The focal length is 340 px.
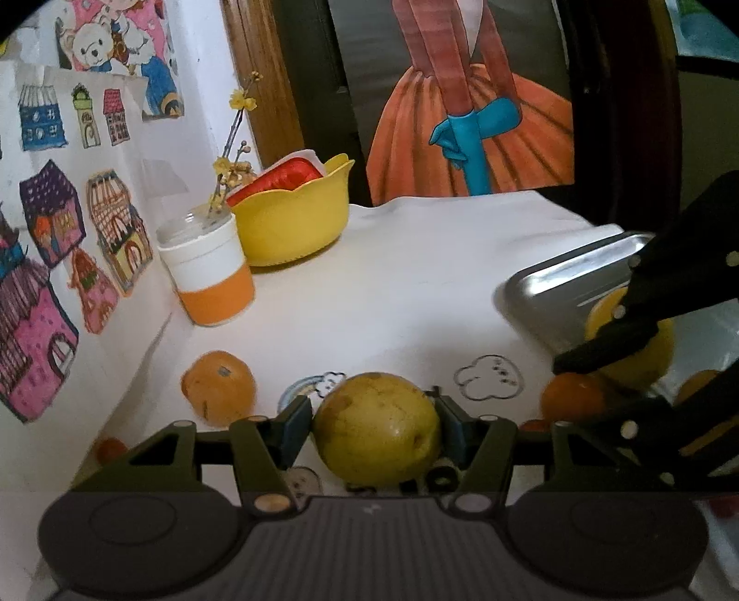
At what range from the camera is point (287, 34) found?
524mm

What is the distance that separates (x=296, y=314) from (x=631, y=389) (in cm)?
26.8

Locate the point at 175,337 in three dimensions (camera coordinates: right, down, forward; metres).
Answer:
(-0.191, 0.016, 0.293)

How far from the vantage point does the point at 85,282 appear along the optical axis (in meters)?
0.170

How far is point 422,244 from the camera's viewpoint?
38.4 centimetres

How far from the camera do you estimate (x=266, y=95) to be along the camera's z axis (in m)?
0.434

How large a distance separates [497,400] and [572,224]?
1.008 ft

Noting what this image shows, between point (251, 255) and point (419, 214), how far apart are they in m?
0.240

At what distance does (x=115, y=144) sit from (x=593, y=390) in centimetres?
39.8

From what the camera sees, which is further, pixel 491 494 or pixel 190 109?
pixel 190 109

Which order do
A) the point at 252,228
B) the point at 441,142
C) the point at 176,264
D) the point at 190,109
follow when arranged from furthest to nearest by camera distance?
the point at 441,142 > the point at 190,109 > the point at 252,228 > the point at 176,264

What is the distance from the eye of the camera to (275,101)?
44.2 centimetres

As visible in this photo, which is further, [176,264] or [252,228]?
[252,228]

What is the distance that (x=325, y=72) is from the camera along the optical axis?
589 millimetres

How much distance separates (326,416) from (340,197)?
317mm

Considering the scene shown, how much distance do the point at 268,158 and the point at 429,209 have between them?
26.9cm

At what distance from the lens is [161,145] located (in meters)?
0.301

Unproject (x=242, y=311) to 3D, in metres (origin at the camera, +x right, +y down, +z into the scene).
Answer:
(-0.129, -0.009, 0.326)

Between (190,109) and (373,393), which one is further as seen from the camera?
(190,109)

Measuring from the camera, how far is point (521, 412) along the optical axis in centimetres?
17.2

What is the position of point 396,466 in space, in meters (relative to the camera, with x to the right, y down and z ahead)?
(0.009, 0.055, 0.123)

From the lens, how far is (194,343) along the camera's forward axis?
0.297m

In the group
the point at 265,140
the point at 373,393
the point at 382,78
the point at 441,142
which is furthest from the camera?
the point at 441,142
